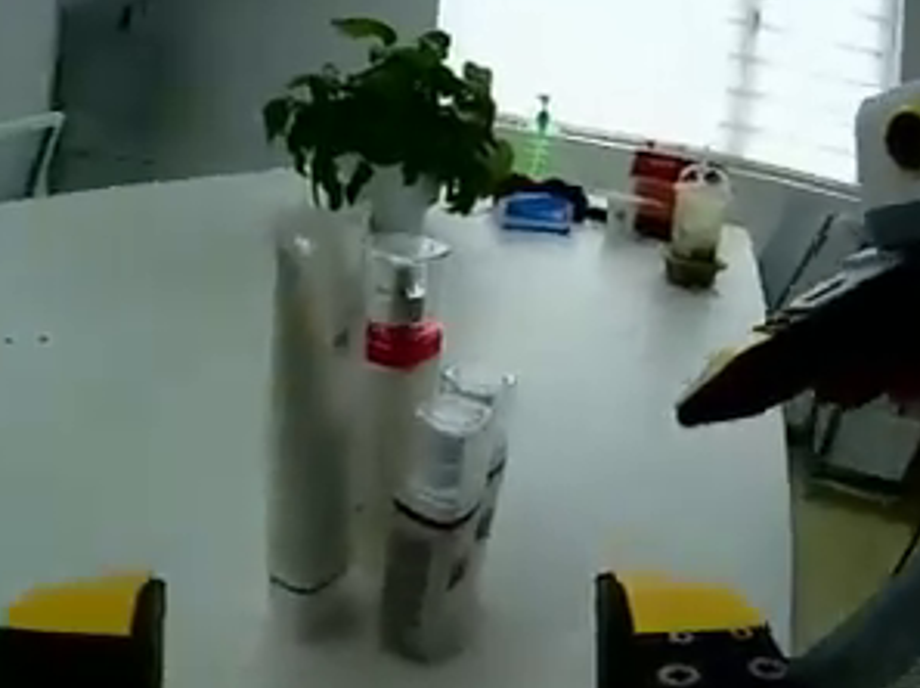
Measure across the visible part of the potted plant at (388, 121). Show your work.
Actual size ≈ 32.2 cm
Endpoints: (323, 66), (479, 199)
Apparent size = √((479 - 323)² + (199 - 66)²) = 205 px
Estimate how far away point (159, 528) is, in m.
0.323
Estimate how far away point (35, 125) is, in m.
1.193
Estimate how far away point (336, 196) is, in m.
0.982
